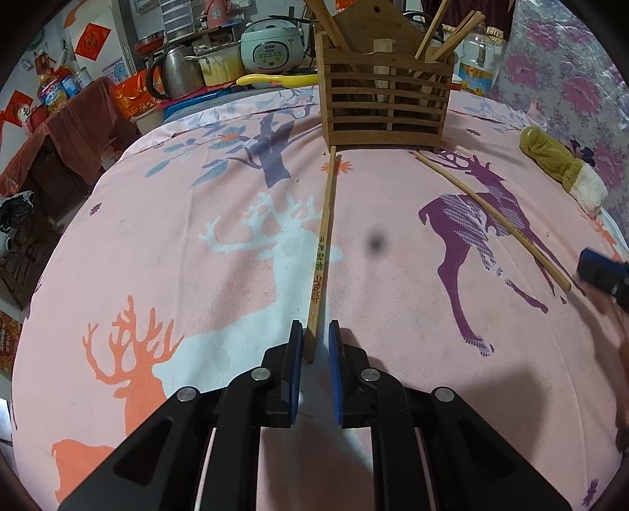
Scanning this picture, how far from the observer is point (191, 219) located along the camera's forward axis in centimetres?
18.6

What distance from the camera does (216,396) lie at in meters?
0.072

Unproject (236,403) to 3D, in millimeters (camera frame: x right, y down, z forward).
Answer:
(-25, 42, 64)

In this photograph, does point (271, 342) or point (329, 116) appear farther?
point (329, 116)

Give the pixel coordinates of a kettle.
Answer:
(173, 75)

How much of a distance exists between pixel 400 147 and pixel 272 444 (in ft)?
0.981

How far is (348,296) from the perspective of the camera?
0.456 feet

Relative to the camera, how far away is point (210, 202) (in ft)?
0.647

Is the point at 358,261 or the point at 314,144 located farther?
the point at 314,144

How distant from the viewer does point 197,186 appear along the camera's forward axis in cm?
21.5

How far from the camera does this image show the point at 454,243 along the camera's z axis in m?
0.160

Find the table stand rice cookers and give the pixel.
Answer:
(273, 43)

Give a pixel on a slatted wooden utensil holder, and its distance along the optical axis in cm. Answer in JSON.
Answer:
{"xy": [387, 114], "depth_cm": 21.4}

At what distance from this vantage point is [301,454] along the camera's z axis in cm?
8.9

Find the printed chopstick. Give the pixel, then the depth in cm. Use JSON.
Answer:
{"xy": [322, 252], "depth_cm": 15.9}

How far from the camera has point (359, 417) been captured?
0.218 ft

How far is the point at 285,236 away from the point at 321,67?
18.0 centimetres

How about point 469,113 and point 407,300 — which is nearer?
point 407,300

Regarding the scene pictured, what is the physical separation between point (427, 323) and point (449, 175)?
0.169m

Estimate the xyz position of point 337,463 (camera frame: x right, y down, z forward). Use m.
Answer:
(0.010, 0.092, 0.086)

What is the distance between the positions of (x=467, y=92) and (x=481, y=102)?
0.079 metres
